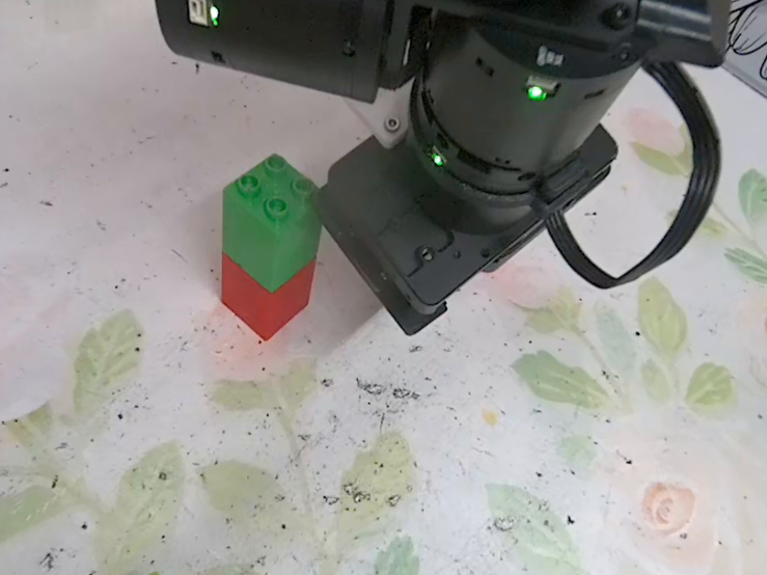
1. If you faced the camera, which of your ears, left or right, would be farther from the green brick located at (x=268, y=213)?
left
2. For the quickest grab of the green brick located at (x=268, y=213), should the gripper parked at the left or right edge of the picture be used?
left
